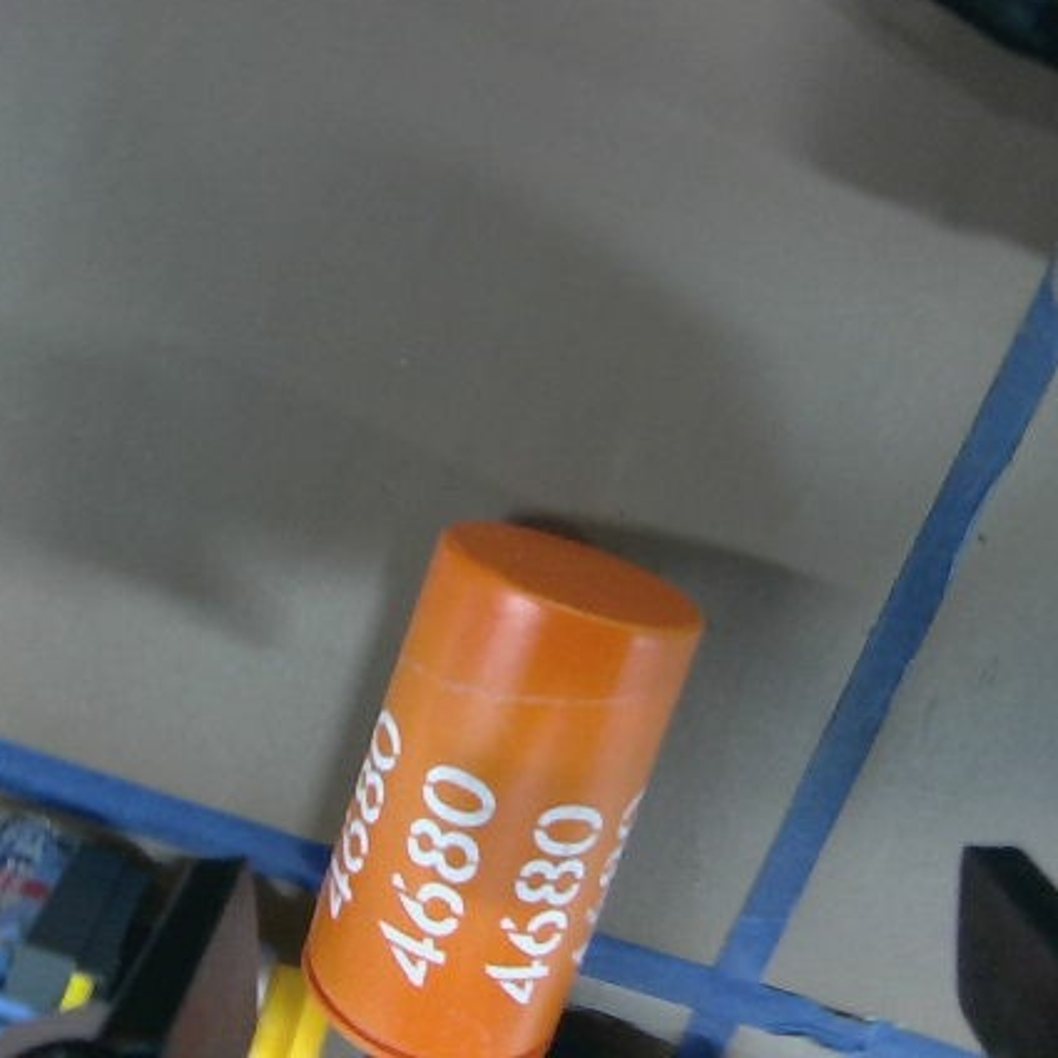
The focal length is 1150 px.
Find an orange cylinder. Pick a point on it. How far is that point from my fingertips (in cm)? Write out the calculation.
Where the fingertips would meet: pixel (596, 879), depth ~ 16.0 cm
Orange cylinder: pixel (546, 653), depth ~ 17.9 cm
Ahead = object depth - fingertip depth = 17.9 - 16.0 = 1.9 cm
Right of the fingertips ~ -0.6 cm
Down from the fingertips ~ -2.8 cm
Straight-line distance = sqrt(ahead**2 + right**2 + down**2) = sqrt(1.9**2 + (-0.6)**2 + (-2.8)**2) = 3.4 cm
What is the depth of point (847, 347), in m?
0.209
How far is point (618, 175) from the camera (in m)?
0.202
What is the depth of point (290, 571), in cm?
21.2
